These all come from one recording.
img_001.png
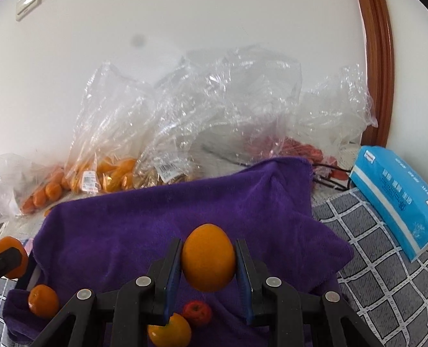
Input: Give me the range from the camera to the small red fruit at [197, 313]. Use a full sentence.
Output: The z-distance from the camera to the small red fruit at [197, 313] is 0.121 m.
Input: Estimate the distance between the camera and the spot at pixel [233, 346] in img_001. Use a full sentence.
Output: The scene depth at the spot at pixel [233, 346] in img_001 is 0.106 m.
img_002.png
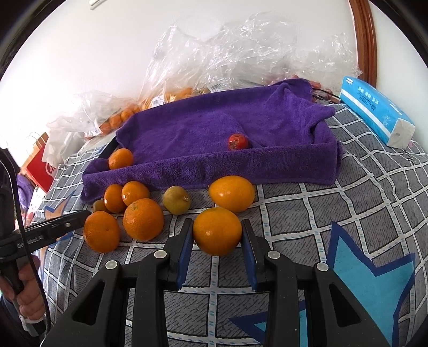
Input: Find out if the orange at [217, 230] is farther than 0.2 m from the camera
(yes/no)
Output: No
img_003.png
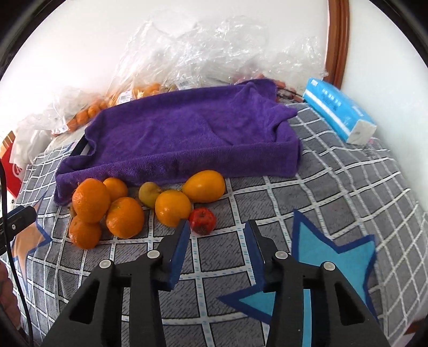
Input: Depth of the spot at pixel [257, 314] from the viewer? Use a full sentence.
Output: The estimated depth of the spot at pixel [257, 314] from the camera is 0.089 m.
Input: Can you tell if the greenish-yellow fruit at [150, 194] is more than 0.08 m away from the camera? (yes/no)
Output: Yes
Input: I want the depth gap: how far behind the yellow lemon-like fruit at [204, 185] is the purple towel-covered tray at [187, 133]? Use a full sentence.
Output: From the viewpoint, the purple towel-covered tray at [187, 133] is farther than the yellow lemon-like fruit at [204, 185] by approximately 0.085 m.
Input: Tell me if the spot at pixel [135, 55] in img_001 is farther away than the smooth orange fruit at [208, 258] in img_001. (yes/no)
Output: Yes
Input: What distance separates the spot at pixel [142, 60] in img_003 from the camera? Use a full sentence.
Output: The spot at pixel [142, 60] in img_003 sits 0.296 m from the camera.
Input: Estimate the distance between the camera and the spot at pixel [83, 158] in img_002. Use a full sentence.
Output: The spot at pixel [83, 158] in img_002 is at a depth of 0.318 m.
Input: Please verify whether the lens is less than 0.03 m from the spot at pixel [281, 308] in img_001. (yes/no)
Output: No
